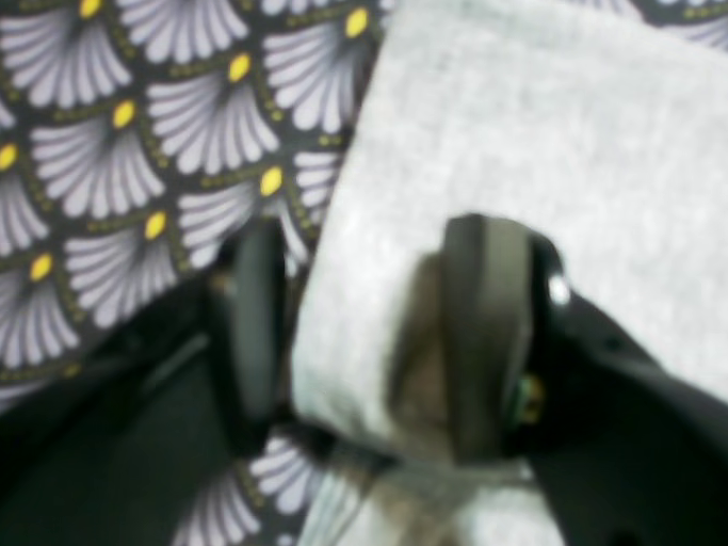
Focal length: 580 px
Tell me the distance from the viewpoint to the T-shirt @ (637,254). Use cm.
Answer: Roughly 12.9 centimetres
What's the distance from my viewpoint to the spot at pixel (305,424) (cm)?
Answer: Roughly 13.2 centimetres
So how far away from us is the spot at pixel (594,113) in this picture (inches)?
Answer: Roughly 5.1 inches
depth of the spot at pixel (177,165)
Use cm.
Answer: Roughly 13.4 centimetres
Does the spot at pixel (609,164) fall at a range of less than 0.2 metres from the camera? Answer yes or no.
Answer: Yes
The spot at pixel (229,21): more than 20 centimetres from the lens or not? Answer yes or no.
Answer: No
